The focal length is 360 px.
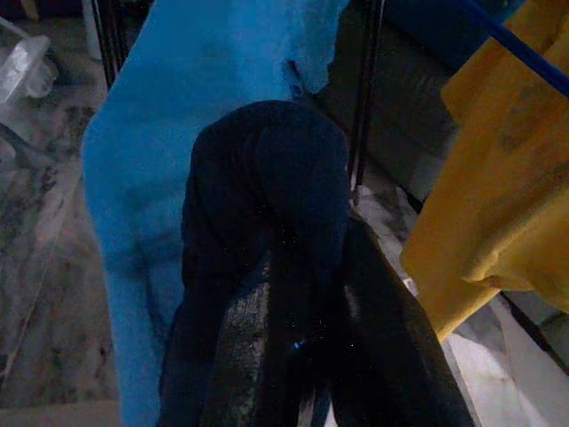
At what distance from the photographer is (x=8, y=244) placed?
30.55 inches

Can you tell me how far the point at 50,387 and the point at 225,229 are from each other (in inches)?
28.45

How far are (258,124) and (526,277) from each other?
0.345 metres

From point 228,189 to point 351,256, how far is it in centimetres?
3.9

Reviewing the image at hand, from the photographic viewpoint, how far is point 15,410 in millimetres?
589

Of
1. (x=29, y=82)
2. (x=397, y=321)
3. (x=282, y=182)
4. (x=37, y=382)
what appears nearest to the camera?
(x=397, y=321)

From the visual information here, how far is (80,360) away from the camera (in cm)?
65.5

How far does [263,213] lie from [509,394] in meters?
0.924

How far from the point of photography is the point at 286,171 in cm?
7.8

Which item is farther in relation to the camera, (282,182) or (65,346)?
(65,346)

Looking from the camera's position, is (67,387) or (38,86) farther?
(38,86)

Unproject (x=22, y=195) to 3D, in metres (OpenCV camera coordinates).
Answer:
(-0.633, -0.039, 0.852)

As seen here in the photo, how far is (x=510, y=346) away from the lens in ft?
2.739

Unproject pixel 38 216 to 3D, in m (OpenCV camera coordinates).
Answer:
(-0.577, 0.012, 0.827)

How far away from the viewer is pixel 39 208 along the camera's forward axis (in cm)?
83.8

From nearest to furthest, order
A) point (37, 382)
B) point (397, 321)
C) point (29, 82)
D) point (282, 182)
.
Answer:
1. point (397, 321)
2. point (282, 182)
3. point (37, 382)
4. point (29, 82)

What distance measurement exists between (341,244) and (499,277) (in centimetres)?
36.3

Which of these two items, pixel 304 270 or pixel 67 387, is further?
pixel 67 387

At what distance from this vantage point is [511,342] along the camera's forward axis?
84.4cm

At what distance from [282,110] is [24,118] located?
1.181 m

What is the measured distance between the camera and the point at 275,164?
8.0cm

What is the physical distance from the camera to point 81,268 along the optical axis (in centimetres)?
76.9

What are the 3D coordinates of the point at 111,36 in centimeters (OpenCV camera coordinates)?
(-30.6, -30.8, 62.3)
